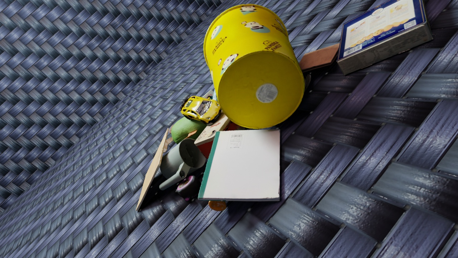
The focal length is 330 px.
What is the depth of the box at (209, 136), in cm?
85.3
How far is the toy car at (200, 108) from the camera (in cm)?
89.1
